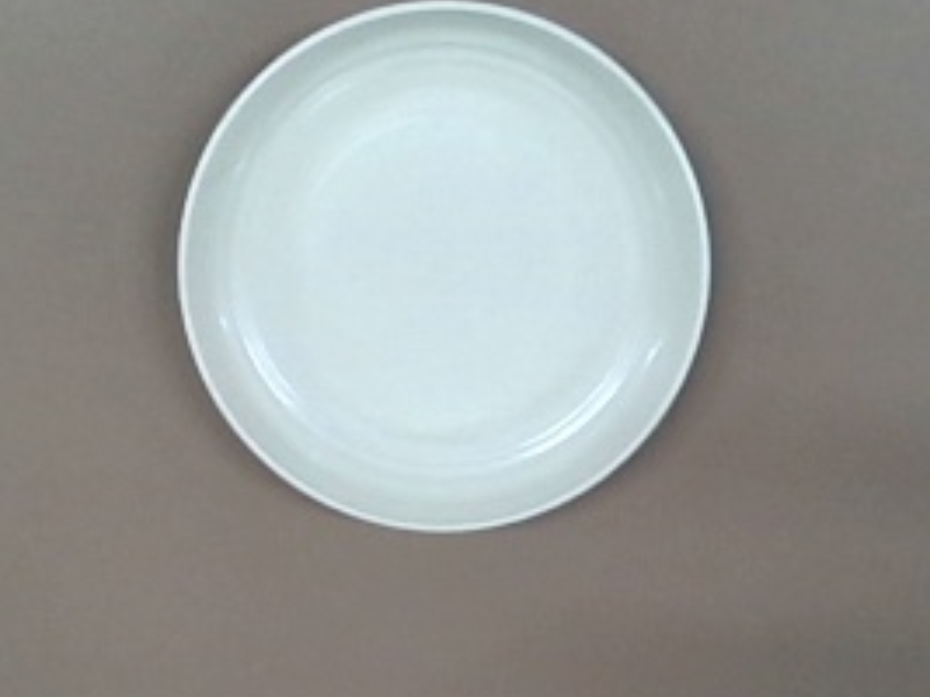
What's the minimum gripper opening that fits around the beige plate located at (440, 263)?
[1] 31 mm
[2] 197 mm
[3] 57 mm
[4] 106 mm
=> [2]
